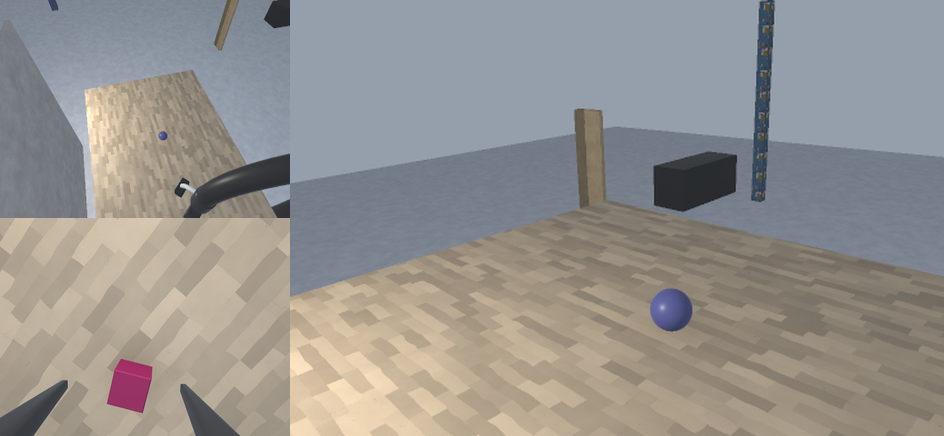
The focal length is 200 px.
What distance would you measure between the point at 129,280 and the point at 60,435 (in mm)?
159

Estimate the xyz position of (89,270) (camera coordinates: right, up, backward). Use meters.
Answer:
(-0.047, 0.047, -0.168)

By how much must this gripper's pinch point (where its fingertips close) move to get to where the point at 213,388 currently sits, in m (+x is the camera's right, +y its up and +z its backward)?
(0.074, -0.014, -0.040)

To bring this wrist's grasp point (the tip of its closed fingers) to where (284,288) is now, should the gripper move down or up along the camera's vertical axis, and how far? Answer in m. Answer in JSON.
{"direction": "up", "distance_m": 0.071}

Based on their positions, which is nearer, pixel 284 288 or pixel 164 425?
pixel 284 288

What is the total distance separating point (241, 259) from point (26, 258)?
0.585 ft

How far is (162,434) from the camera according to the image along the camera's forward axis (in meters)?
0.185

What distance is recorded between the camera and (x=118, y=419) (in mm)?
185

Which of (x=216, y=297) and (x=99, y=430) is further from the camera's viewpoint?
(x=99, y=430)

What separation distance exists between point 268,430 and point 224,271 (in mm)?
146

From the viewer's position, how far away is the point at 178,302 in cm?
16.8

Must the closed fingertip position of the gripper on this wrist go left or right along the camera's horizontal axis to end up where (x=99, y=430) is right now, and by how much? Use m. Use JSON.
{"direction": "left", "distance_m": 0.029}

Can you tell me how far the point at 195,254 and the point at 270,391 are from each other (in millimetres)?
134

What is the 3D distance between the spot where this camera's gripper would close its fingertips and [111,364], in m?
0.046

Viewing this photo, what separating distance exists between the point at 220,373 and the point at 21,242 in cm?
20.2

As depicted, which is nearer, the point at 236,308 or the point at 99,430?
the point at 236,308

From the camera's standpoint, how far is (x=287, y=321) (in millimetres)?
165

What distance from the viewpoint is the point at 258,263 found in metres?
0.160

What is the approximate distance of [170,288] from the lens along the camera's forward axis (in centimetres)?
16.6

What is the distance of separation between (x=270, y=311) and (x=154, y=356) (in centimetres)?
10.3

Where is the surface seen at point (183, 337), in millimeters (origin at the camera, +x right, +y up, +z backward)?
(33, -9, -171)

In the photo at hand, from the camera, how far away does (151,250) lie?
0.535 ft

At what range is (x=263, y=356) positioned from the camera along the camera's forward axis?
17.0 centimetres

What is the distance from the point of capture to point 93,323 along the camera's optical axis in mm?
174

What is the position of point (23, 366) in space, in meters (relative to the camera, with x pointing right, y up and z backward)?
(-0.111, -0.036, -0.183)
